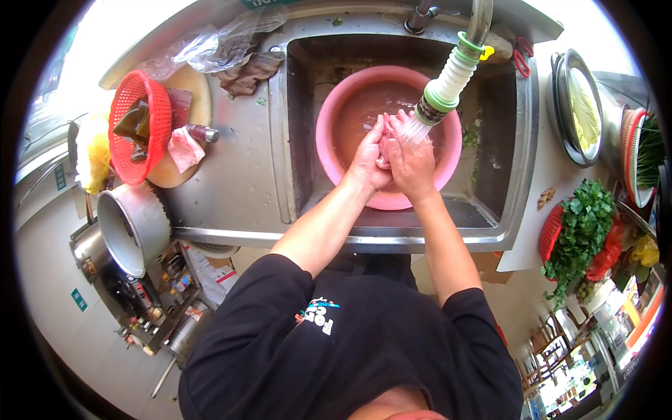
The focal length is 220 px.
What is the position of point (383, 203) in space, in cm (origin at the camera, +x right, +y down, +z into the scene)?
(10.5, -3.1, 55.1)

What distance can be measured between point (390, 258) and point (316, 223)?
0.35 metres

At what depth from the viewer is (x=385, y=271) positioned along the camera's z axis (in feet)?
1.84

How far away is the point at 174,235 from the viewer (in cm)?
54.3

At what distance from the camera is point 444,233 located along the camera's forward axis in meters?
0.34

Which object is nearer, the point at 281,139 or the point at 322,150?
the point at 281,139

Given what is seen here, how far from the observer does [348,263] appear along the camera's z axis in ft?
1.85

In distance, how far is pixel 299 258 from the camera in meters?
0.33

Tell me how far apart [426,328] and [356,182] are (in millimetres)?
261

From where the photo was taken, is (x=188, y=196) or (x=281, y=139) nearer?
(x=281, y=139)

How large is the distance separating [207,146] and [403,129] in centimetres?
41.9

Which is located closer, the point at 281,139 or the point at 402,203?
the point at 281,139

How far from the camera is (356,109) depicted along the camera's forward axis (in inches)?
19.27

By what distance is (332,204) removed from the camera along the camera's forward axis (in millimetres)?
367

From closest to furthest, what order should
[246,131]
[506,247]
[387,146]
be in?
[387,146] → [246,131] → [506,247]

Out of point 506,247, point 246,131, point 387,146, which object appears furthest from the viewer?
point 506,247

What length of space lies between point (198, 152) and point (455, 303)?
1.904 ft

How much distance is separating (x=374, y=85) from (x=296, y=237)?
1.300 feet

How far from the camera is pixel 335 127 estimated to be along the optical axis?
1.703ft

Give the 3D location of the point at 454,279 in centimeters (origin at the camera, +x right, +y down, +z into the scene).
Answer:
(19.8, 11.2, 33.5)

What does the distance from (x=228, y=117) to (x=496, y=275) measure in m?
1.74

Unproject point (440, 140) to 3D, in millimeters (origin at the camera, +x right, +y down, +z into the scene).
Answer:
(254, -195, 498)

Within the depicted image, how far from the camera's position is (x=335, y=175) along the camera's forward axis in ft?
1.71
